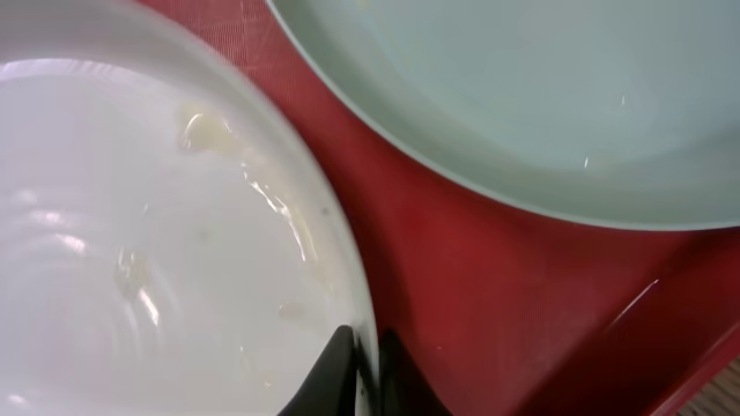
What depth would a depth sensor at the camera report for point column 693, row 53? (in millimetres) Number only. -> 89
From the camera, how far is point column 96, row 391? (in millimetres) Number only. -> 106
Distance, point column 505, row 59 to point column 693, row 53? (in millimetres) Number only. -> 44
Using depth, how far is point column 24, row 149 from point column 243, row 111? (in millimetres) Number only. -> 63
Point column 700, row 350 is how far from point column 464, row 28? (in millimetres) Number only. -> 92
